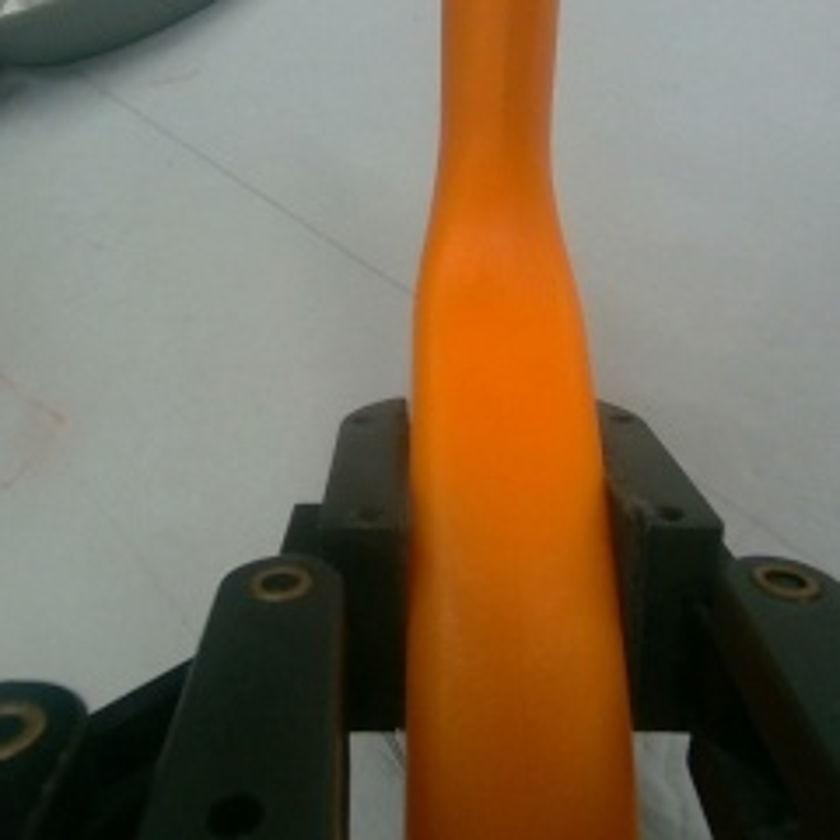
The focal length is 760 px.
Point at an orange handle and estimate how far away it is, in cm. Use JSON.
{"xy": [516, 715], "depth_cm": 7.2}
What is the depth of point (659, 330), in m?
0.168
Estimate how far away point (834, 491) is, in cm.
14.1
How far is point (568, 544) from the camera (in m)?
0.081
